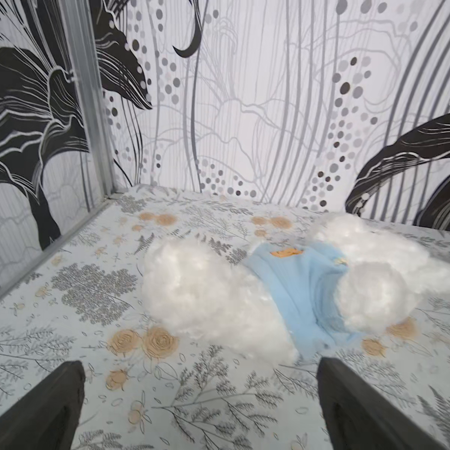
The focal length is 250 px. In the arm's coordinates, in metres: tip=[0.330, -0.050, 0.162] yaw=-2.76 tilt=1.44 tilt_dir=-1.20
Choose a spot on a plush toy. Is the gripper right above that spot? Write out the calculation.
Plush toy: pixel (280, 288)
Where the gripper would land: below the picture
Offset right in the picture ≈ 0.081 m
Offset up in the picture ≈ 0.108 m
Picture right, in the arm's axes = (cos(yaw), sin(yaw)) = (cos(-2.76), sin(-2.76)) = (-0.928, -0.372)
Picture up, in the arm's axes = (-sin(yaw), cos(yaw)) = (0.372, -0.928)
Move = offset right × picture right + offset up × picture up = 0.081 × (-0.928, -0.372) + 0.108 × (0.372, -0.928) = (-0.035, -0.130) m
Target = tip + move = (0.330, -0.050) + (-0.035, -0.130) = (0.295, -0.180) m
Distance to move = √((-0.035)² + (-0.130)²) = 0.135 m
Lined up (within 0.02 m)? 0.135 ≥ 0.02, so no
